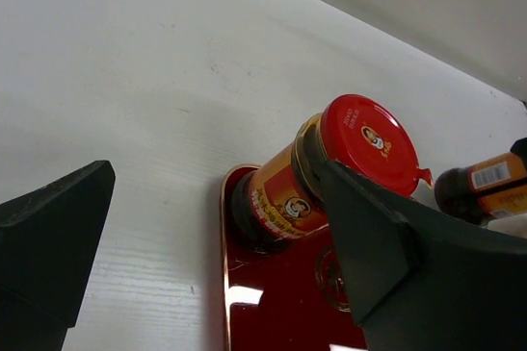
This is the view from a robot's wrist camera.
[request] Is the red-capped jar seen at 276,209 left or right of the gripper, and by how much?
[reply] 3.6 centimetres right
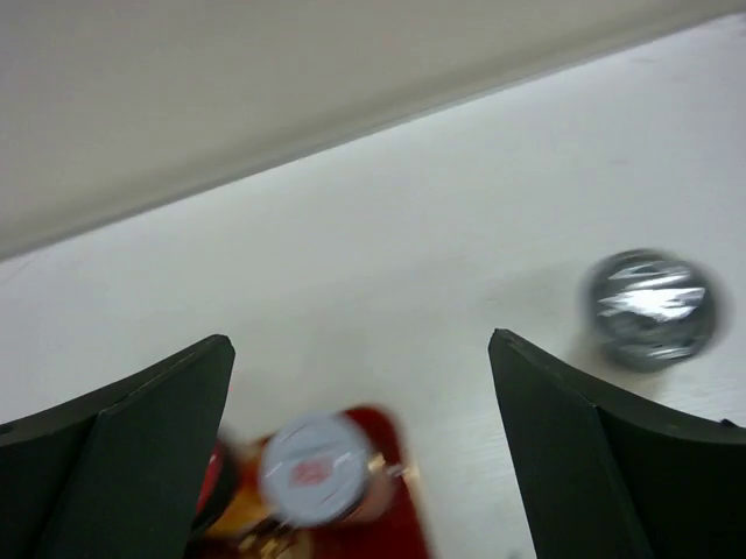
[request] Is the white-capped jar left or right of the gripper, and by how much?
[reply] 2.5 centimetres left
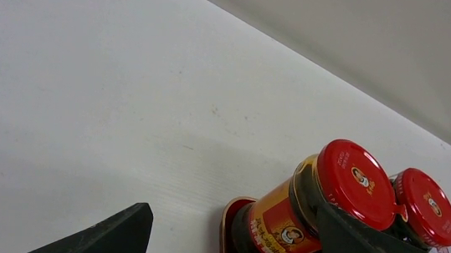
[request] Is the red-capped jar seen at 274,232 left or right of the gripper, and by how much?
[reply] 2.8 centimetres right
